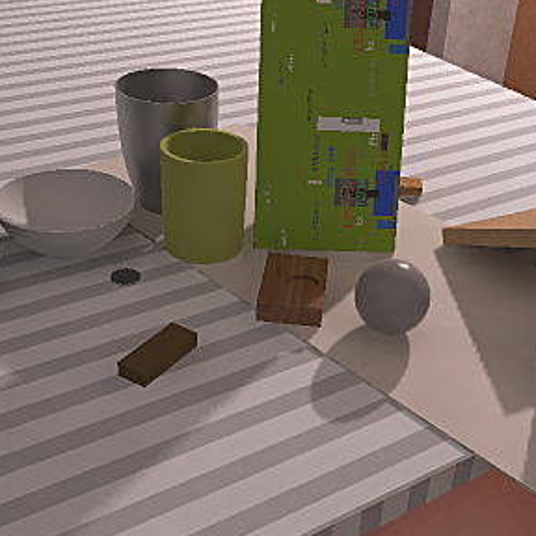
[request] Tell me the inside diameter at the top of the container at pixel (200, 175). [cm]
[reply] 6.2
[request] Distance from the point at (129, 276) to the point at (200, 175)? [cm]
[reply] 10.1
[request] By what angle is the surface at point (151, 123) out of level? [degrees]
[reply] 88
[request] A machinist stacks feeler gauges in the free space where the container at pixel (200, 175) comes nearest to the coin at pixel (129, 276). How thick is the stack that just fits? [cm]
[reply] 3.6
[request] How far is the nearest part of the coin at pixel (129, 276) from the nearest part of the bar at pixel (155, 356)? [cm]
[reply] 7.7
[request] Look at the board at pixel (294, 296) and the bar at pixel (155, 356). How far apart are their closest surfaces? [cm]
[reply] 5.3
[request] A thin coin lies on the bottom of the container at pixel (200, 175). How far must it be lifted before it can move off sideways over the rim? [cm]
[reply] 8.7
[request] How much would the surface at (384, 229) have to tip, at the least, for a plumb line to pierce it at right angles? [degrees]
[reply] 71
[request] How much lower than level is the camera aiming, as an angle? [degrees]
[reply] 31
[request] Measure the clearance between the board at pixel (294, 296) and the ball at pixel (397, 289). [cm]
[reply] 2.4
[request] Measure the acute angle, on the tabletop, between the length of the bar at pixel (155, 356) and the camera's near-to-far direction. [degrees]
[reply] 31
